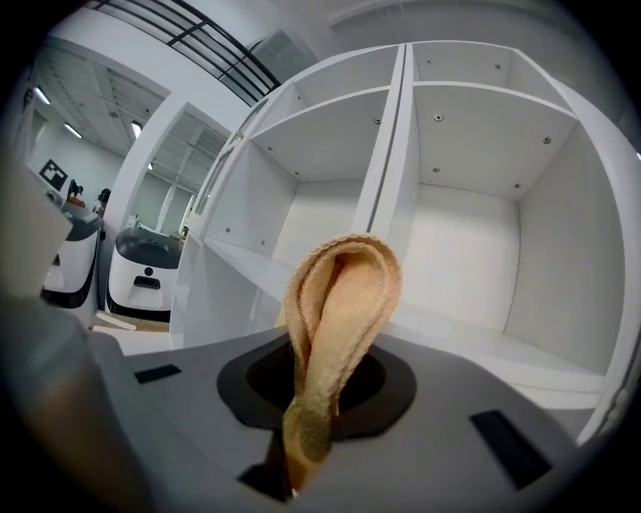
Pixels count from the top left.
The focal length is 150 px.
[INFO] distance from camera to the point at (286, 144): 355 mm
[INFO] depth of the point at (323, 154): 360 mm
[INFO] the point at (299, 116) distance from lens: 251 mm
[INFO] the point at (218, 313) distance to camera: 414 mm
